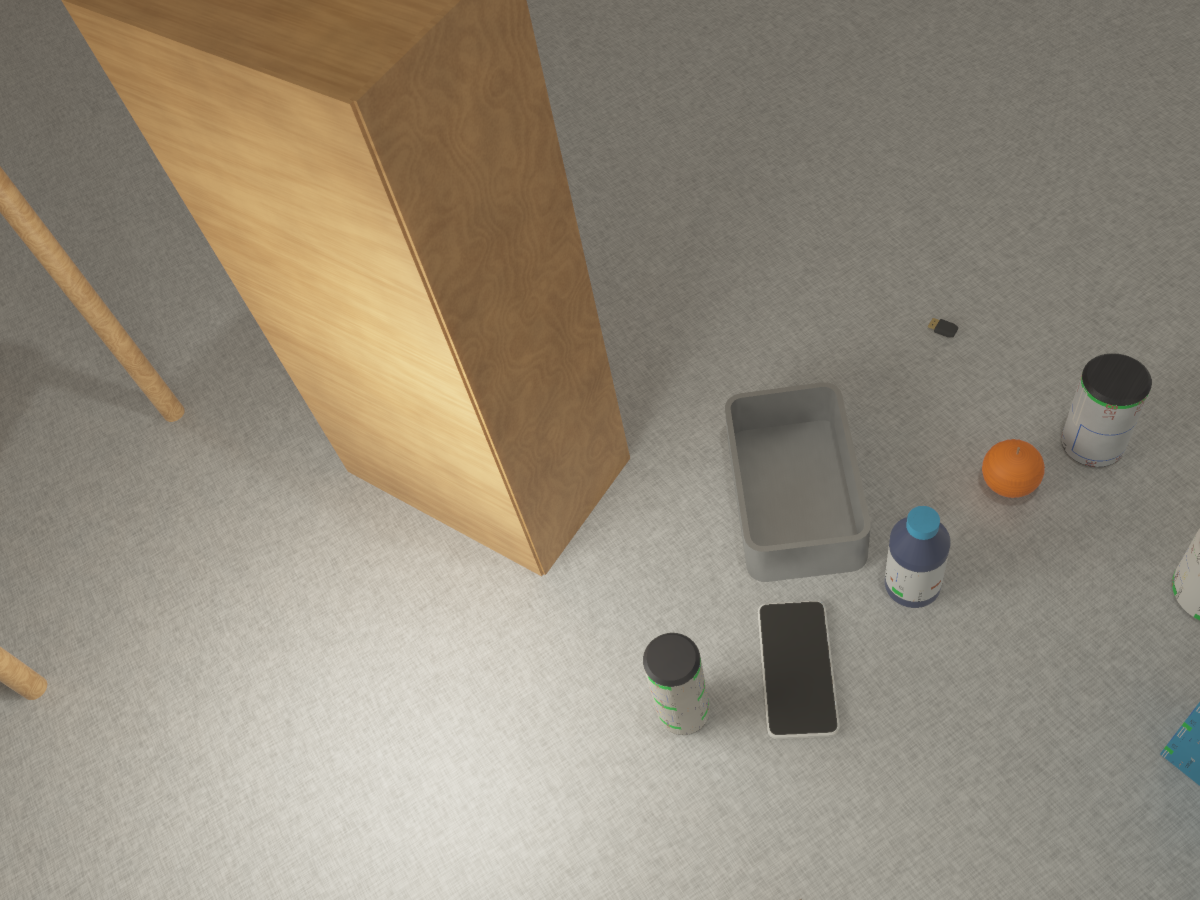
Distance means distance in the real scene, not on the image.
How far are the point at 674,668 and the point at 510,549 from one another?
286mm

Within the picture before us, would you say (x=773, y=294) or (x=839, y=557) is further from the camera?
(x=773, y=294)

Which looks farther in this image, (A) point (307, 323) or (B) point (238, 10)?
(A) point (307, 323)

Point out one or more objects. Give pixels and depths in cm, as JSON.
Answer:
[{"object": "bin", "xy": [797, 483], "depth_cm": 127.8}, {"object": "can", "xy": [677, 683], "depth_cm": 103.2}]

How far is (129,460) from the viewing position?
144.3cm

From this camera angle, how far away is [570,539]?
128.2cm

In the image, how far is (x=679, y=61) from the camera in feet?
5.639

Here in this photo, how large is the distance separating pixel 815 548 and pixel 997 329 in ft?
1.316

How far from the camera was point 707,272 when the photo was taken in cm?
147.6

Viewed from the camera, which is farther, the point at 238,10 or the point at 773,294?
the point at 773,294

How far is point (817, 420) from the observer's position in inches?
51.97

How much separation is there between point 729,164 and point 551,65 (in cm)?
36.7

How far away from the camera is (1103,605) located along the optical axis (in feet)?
3.775

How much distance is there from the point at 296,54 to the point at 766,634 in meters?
0.719

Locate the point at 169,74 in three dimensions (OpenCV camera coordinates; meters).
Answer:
(-0.317, -0.276, 0.841)

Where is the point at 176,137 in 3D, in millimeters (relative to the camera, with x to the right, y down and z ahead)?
(-341, -251, 920)

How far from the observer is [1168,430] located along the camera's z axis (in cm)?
125.0

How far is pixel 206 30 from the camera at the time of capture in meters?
0.798
